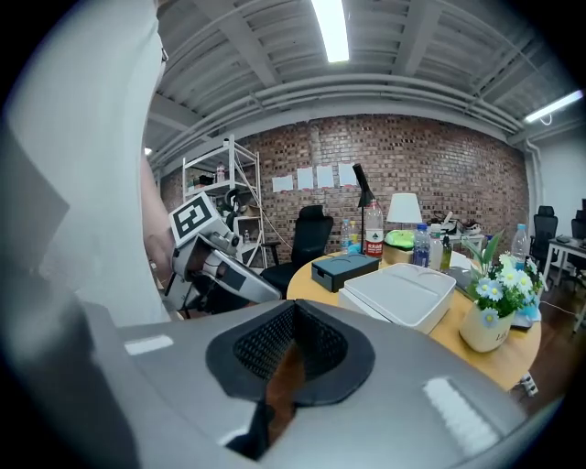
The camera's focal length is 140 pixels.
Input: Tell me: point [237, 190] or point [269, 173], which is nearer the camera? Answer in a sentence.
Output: Point [237, 190] is closest.
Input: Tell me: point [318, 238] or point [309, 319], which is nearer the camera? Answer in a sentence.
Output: Point [309, 319] is closest.
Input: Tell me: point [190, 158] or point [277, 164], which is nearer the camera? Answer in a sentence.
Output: Point [277, 164] is closest.
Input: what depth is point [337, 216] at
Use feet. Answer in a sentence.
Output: Point [337, 216] sits about 5.5 ft away.
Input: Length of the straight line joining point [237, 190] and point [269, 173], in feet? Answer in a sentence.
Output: The distance is about 3.2 ft.
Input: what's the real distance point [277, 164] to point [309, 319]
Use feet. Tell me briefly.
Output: approx 6.4 ft
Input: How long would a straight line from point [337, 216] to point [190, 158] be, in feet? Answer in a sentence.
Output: The distance is about 9.5 ft.
